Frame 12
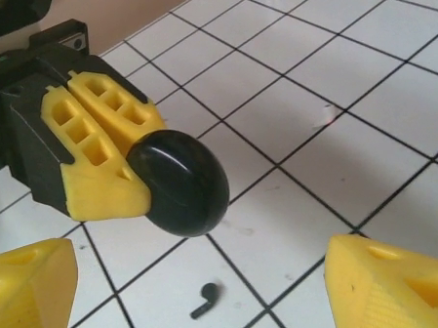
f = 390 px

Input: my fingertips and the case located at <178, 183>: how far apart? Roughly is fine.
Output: 60 mm away.
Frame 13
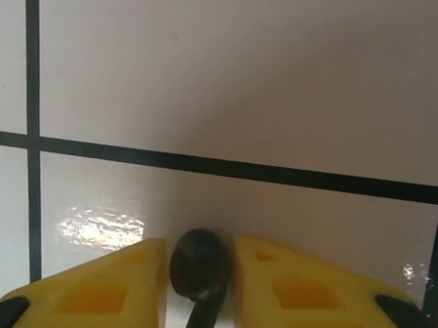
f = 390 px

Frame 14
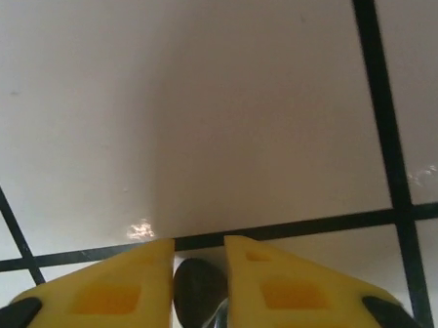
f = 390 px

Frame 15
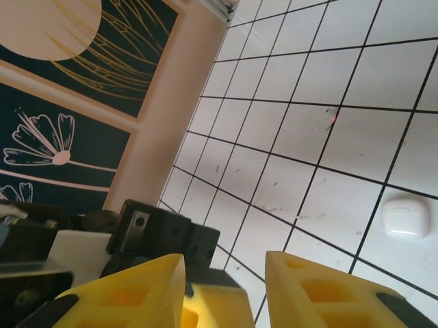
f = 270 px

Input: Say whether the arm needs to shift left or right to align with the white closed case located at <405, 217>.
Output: My answer: right.
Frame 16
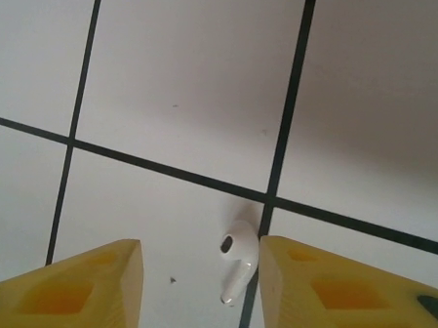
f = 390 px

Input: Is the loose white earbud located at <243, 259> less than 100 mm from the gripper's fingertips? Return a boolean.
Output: True
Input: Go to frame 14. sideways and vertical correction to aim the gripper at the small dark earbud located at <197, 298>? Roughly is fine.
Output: Slide 1 mm left and 8 mm down.
